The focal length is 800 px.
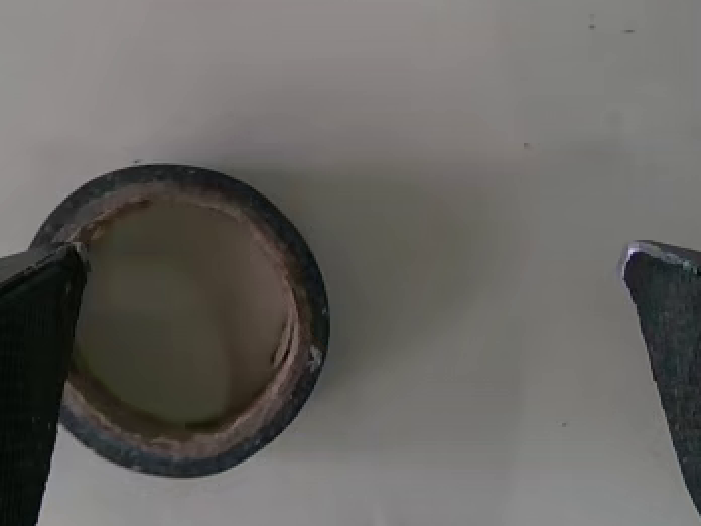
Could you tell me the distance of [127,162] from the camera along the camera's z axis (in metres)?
0.107

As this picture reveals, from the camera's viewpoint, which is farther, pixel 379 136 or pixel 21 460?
pixel 379 136

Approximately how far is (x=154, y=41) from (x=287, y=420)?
0.055 m

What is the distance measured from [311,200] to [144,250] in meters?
0.024

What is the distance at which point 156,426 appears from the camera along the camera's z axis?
0.350ft

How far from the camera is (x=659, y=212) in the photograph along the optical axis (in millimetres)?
118

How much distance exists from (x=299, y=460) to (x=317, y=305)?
0.073 feet

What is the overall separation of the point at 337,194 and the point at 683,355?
0.048 metres

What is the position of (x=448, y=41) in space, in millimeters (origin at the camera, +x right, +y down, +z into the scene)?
(14, -32, 114)

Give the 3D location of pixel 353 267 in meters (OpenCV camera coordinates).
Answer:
(0.000, 0.000, 0.112)

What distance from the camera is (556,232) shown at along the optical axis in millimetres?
116

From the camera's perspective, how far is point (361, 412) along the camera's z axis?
112 millimetres

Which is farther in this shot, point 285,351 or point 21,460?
point 285,351

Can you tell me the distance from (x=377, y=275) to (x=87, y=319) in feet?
0.133

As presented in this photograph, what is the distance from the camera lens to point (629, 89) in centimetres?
11.7

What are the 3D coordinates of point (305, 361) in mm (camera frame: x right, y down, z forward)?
(-6, 13, 105)

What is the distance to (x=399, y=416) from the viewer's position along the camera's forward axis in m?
0.113

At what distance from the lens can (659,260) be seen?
0.322 feet

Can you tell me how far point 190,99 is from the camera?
108 millimetres
